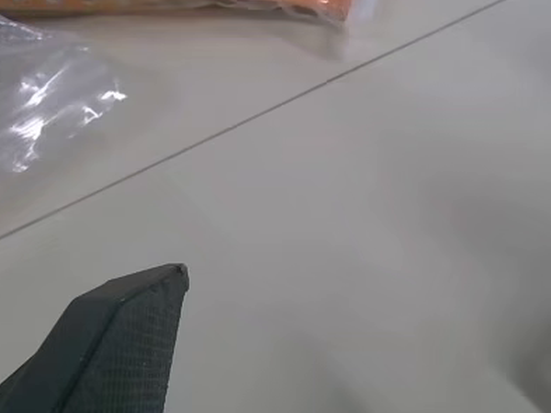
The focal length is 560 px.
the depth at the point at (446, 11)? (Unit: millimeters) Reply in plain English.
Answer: Measured from the camera, the point at (446, 11) is 280mm away.
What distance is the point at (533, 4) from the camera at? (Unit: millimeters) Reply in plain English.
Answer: In this image, the depth of the point at (533, 4) is roughly 274mm.
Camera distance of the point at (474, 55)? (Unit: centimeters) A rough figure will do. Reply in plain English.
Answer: The distance between the lens and the point at (474, 55) is 25cm.
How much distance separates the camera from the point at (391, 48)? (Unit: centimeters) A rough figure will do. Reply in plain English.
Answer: The camera sees the point at (391, 48) at a depth of 27cm.
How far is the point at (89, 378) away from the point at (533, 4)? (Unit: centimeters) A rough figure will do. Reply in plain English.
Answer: The point at (89, 378) and the point at (533, 4) are 29cm apart.
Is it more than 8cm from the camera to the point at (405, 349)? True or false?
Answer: True.
